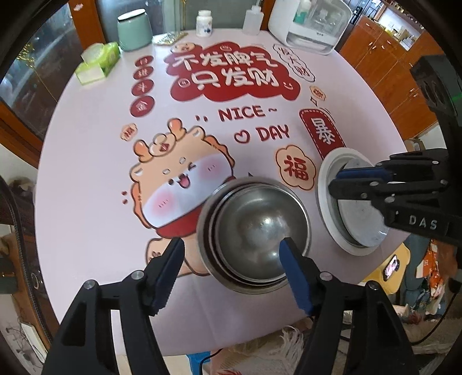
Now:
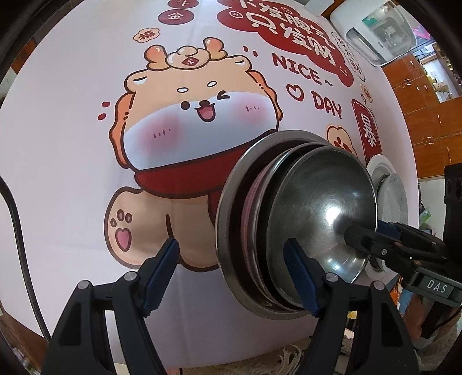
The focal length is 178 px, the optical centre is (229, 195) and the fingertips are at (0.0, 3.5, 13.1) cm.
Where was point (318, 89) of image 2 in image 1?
[262, 123]
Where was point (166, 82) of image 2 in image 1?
[155, 169]
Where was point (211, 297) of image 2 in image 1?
[217, 290]
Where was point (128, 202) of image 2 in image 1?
[156, 246]
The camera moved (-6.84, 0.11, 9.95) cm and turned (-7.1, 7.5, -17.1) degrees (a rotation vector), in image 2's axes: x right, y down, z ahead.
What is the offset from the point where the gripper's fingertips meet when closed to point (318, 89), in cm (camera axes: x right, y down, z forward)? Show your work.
Match in image 1: (262, 123)
Lens distortion: too large to triangulate
Depth ≈ 21.3 cm
Right of the camera ≈ 13.5 cm
Down from the camera ≈ -16.3 cm
Offset = (right, down, depth) - fingertips = (13.5, -16.3, 21.3) - (0.0, 3.5, 13.1) = (13.5, -19.8, 8.2) cm
Between the fingers? no
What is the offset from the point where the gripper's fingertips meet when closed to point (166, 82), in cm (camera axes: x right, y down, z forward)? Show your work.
Match in image 1: (155, 169)
Lens distortion: too large to triangulate
Depth ≈ 14.6 cm
Right of the camera ≈ -6.4 cm
Down from the camera ≈ -11.5 cm
Offset = (right, down, depth) - fingertips = (-6.4, -11.5, 14.6) - (0.0, 3.5, 13.1) = (-6.4, -15.0, 1.5) cm
Between the fingers? no
